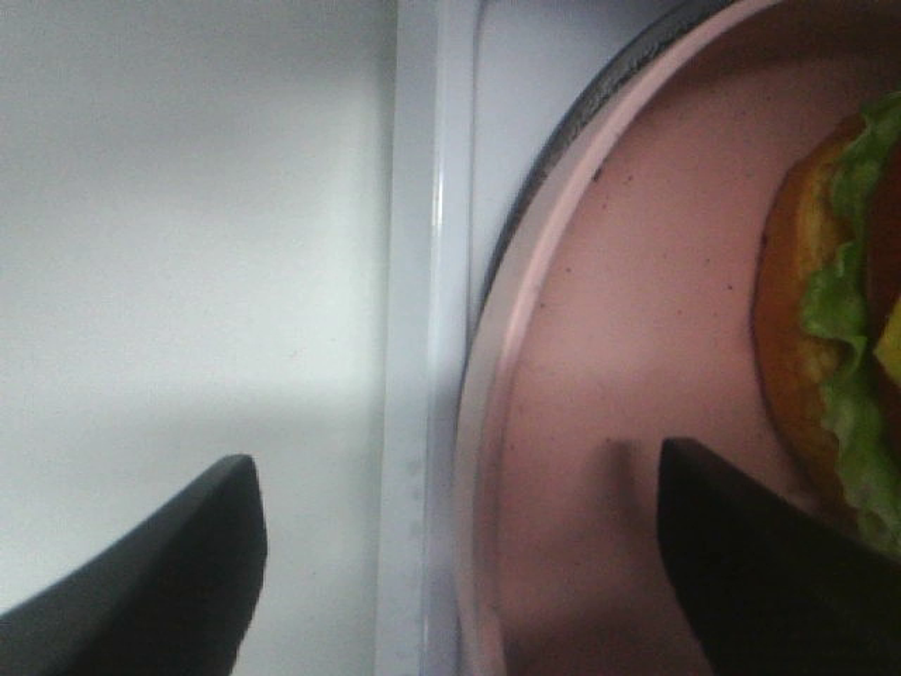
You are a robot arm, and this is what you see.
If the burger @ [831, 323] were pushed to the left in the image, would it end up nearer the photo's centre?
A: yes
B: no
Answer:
A
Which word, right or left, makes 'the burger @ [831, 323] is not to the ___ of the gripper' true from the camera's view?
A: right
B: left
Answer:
B
